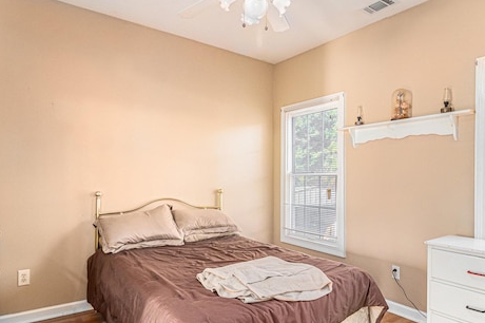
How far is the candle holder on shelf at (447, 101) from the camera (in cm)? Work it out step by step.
Edge pixels: (449, 87), (446, 112)
Physical size ≈ 20.4 cm
Apparent size = √((449 - 446)² + (112 - 87)²) = 25 px
Focal length ≈ 330 px
Distance = focal length × physical size / apparent size = 330 × 20.4 / 25 = 269.3 cm
